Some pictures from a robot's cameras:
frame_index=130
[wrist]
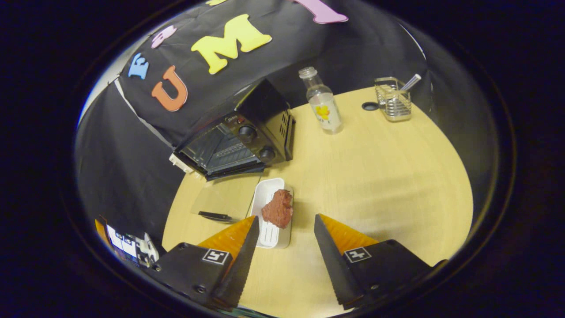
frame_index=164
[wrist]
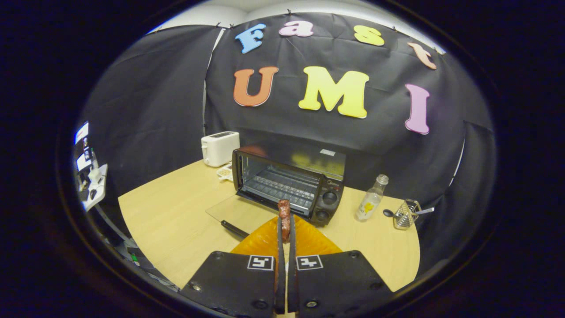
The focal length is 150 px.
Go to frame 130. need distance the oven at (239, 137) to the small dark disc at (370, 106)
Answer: 37.8 centimetres.
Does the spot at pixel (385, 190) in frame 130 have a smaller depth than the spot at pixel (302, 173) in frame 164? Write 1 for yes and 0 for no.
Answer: 1
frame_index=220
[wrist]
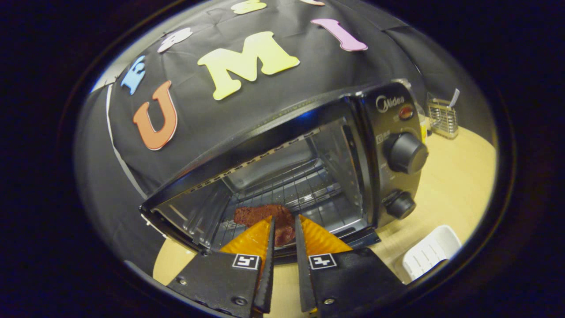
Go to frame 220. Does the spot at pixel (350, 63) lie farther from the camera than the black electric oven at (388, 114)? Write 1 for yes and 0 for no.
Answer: 1
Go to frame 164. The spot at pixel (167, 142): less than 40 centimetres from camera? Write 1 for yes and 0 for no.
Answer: 0
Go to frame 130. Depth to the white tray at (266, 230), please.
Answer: 26.0 centimetres.
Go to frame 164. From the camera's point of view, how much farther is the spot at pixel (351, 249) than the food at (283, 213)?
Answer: 16.1 centimetres.
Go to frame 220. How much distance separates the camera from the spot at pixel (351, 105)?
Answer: 7.9 centimetres.
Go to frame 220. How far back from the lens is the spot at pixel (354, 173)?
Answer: 12.2 centimetres.
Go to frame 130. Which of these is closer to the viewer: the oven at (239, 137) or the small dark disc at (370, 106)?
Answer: The oven.
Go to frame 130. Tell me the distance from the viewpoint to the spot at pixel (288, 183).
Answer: 31.9 centimetres.
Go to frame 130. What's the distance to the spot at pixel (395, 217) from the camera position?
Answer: 15.7 centimetres.
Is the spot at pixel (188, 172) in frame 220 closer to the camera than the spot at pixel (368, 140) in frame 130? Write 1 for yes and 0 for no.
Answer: 1
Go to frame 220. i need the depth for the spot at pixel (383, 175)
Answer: 9.7 centimetres.
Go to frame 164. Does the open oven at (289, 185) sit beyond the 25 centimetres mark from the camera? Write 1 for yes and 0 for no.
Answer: 1
